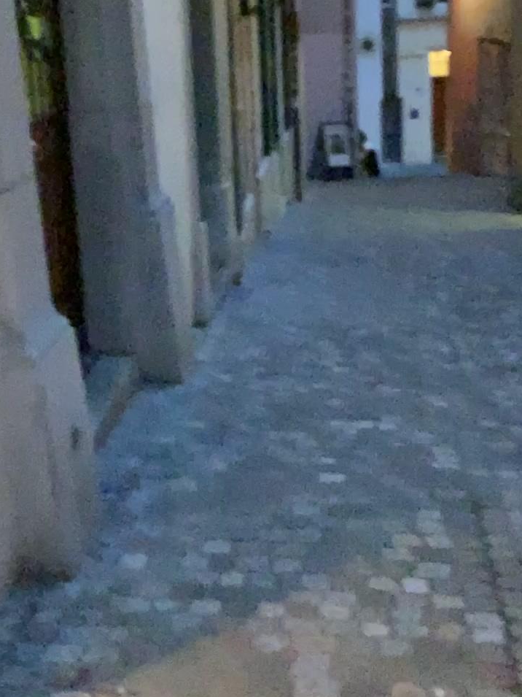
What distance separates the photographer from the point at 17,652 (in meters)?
2.80

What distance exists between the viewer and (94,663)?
2757mm

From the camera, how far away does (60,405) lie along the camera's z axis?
130 inches

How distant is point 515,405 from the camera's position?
15.8 feet

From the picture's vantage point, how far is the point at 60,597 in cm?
310

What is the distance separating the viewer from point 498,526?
3.60 metres

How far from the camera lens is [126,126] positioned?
15.7 feet

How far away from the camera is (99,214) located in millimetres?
4897

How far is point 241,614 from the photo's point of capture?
9.90 ft
